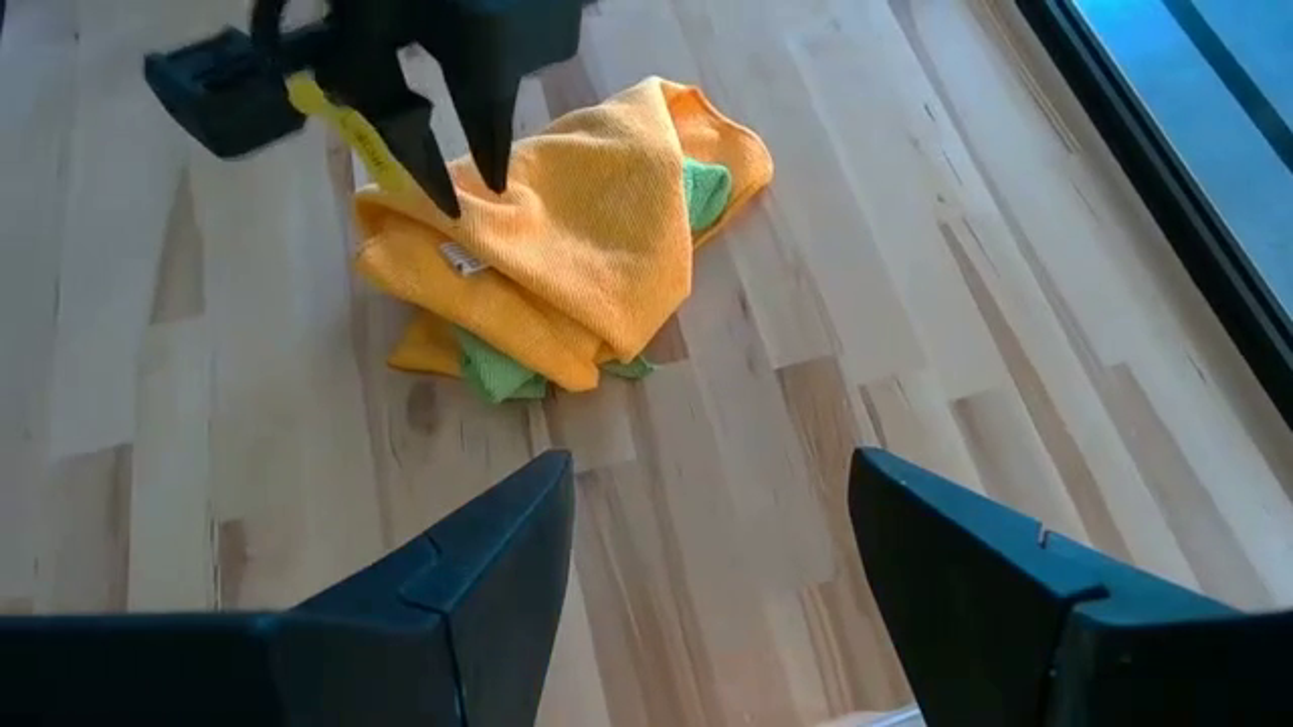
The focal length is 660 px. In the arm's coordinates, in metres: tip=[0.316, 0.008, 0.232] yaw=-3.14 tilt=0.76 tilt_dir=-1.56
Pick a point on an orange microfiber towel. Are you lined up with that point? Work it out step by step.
Orange microfiber towel: at (580, 239)
Spot straight below the gripper: (682, 588)
Error right in the picture: about -0.055 m
Error up in the picture: about 0.174 m
Picture right, in the arm's axes = (cos(yaw), sin(yaw)) = (cos(-3.14), sin(-3.14)) = (-1.000, -0.002)
Picture up, in the arm's axes = (-sin(yaw), cos(yaw)) = (0.002, -1.000)
Move = error right * picture right + error up * picture up = -0.055 * (-1.000, -0.002) + 0.174 * (0.002, -1.000) = (0.055, -0.174) m
Target = tip + move = (0.316, 0.008) + (0.055, -0.174) = (0.371, -0.166) m
Length of the move = sqrt(0.055^2 + (-0.174)^2) = 0.182 m
Lined up (within 0.02 m)? 0.182 >= 0.02, so no
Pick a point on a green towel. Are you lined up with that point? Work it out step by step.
Green towel: at (500, 380)
Spot straight below the gripper: (682, 588)
Error right in the picture: about -0.093 m
Error up in the picture: about 0.097 m
Picture right, in the arm's axes = (cos(yaw), sin(yaw)) = (cos(-3.14), sin(-3.14)) = (-1.000, -0.002)
Picture up, in the arm's axes = (-sin(yaw), cos(yaw)) = (0.002, -1.000)
Move = error right * picture right + error up * picture up = -0.093 * (-1.000, -0.002) + 0.097 * (0.002, -1.000) = (0.093, -0.097) m
Target = tip + move = (0.316, 0.008) + (0.093, -0.097) = (0.409, -0.089) m
Length of the move = sqrt(0.093^2 + (-0.097)^2) = 0.134 m
Lined up (within 0.02 m)? 0.134 >= 0.02, so no
